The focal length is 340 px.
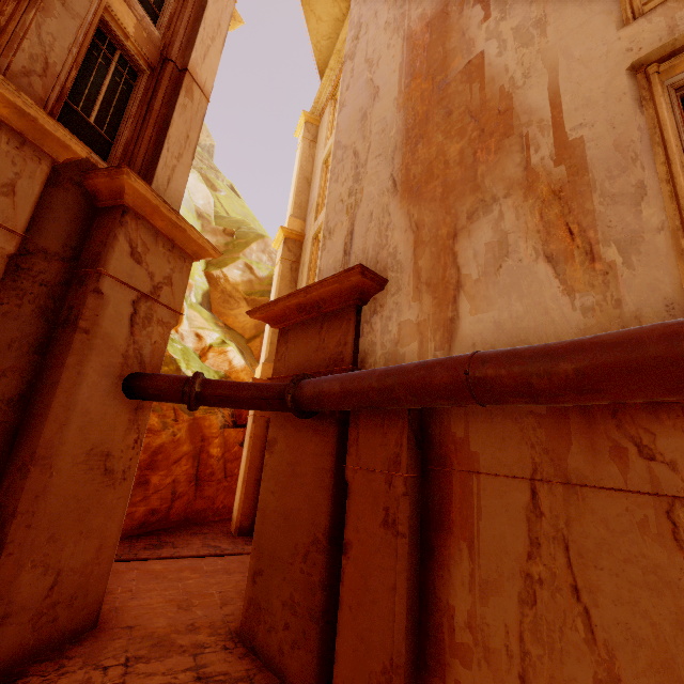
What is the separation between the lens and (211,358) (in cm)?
1672

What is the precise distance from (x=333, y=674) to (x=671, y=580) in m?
3.72

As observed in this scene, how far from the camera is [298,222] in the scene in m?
15.8

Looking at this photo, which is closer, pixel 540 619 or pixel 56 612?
pixel 540 619

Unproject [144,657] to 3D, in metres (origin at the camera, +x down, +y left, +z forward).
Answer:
(4.75, 2.96, 5.14)

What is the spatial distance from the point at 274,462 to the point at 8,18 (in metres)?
8.05

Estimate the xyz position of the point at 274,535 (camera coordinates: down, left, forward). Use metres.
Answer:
(3.32, 1.16, 5.85)

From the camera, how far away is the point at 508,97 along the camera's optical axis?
4.91 m

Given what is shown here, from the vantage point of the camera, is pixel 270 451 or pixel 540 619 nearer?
pixel 540 619

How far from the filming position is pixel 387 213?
20.3 feet

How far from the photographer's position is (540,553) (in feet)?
10.4

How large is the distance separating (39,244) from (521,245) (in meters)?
7.17

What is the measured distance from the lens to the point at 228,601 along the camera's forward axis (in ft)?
23.5

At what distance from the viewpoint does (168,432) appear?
1211 cm

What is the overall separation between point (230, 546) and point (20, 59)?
475 inches

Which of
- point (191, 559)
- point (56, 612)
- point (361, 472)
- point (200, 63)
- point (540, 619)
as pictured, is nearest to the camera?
point (540, 619)

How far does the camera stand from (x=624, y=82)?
3.80 metres

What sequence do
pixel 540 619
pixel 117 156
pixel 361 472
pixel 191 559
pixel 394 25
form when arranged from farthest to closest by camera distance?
1. pixel 191 559
2. pixel 394 25
3. pixel 117 156
4. pixel 361 472
5. pixel 540 619

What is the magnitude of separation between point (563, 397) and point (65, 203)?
25.3ft

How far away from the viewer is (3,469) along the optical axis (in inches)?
198

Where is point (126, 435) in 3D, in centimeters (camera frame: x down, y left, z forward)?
(172, 397, 630)

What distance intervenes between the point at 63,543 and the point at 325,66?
19.2 m

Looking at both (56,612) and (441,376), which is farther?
(56,612)
